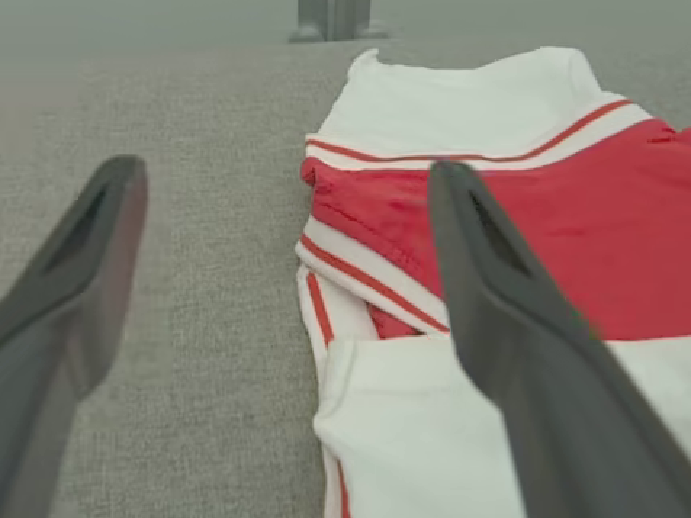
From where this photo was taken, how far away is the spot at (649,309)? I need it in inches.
10 inches

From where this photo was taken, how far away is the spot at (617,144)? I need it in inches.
12 inches

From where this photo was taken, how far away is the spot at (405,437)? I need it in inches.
8 inches

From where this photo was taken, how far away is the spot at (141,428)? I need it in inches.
8 inches

